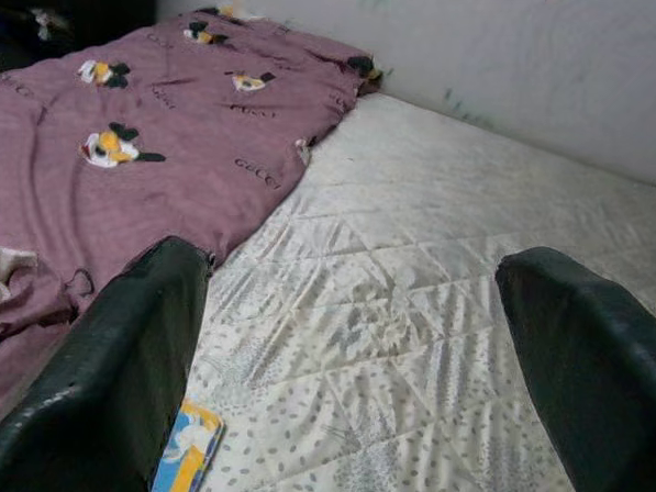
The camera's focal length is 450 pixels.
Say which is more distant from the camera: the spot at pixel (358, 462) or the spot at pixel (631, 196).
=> The spot at pixel (631, 196).
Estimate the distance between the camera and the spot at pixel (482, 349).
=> Approximately 620 mm.
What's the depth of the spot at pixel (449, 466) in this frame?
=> Approximately 473 mm.
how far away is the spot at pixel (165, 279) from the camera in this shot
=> Approximately 76 mm.
